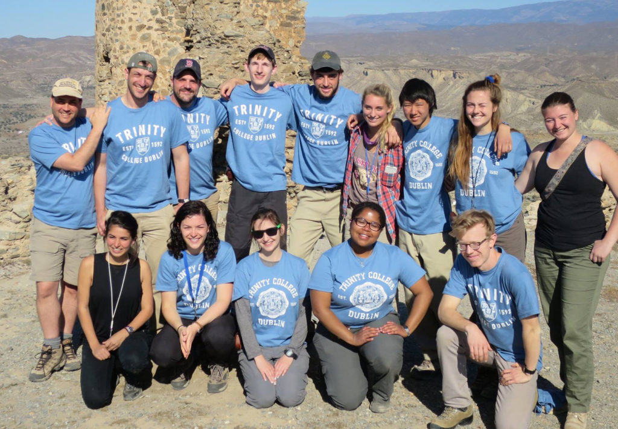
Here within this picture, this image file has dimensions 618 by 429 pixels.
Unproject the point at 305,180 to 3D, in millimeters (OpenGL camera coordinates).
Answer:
(-35, 306, -5238)

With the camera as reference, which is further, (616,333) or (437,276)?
(616,333)

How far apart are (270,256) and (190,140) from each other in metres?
1.47

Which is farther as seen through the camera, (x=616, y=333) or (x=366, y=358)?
(x=616, y=333)

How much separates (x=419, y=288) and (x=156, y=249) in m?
2.20

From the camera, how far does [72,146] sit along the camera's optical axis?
4.67 meters

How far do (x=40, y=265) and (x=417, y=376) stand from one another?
319 cm

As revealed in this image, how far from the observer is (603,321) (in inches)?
244

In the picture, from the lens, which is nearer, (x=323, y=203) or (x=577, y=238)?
(x=577, y=238)

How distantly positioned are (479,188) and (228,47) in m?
4.76

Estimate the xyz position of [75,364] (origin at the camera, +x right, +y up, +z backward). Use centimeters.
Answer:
(-196, -125, -493)

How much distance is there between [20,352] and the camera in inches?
209

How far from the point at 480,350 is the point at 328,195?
1.90 meters

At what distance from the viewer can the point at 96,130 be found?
4582mm

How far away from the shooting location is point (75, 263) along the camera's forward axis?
16.0 feet

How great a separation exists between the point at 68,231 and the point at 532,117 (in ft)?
126

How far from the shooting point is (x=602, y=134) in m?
30.1

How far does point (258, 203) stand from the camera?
5.30m

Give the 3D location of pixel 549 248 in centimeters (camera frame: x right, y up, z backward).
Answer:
(172, -24, -421)

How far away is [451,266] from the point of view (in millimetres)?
4785

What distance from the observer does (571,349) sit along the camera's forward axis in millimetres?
4133
